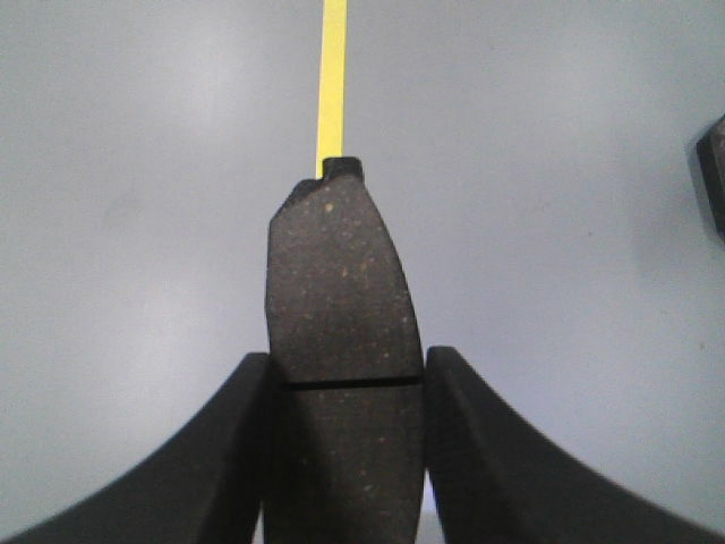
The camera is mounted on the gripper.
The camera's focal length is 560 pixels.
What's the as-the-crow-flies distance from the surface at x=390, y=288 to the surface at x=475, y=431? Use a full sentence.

The surface at x=390, y=288 and the surface at x=475, y=431 sit about 0.040 m from each other.

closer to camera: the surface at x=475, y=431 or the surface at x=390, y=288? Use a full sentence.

Measured from the camera, the closer of the surface at x=475, y=431 and the surface at x=390, y=288 is the surface at x=475, y=431.

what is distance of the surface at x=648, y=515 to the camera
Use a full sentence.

Along the camera's viewing axis, the surface at x=648, y=515 is 0.063 m out.

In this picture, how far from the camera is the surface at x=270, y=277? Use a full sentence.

From where the picture was taken, the surface at x=270, y=277 is about 0.123 m away.

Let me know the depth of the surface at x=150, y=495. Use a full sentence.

The depth of the surface at x=150, y=495 is 0.068 m.

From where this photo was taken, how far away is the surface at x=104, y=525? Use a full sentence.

The distance between the camera and the surface at x=104, y=525 comes out to 0.061 m.

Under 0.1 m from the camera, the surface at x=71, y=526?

yes

